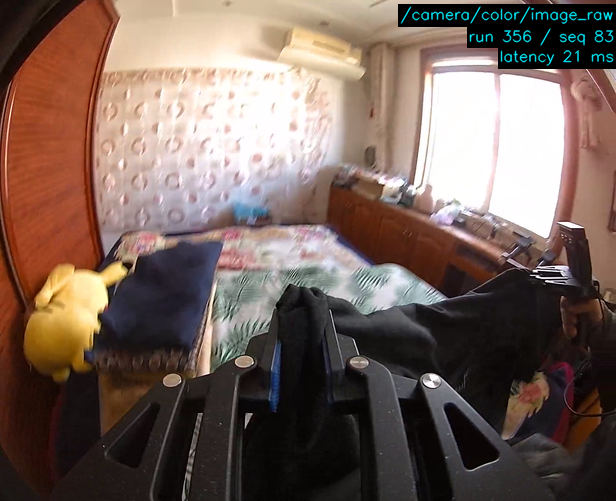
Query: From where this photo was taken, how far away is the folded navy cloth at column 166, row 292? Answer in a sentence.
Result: The camera is 1.0ft from the folded navy cloth at column 166, row 292.
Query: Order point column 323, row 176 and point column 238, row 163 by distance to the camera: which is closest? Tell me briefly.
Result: Point column 238, row 163.
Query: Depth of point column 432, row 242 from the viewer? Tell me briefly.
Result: Roughly 4.7ft.
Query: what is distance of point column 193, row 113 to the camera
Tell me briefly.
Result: 5.1ft or so.
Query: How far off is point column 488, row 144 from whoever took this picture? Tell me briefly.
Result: 4.1ft or so.
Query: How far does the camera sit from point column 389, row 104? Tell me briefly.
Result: Close to 6.2ft.
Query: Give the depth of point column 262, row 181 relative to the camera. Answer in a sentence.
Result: I'd say 6.8ft.
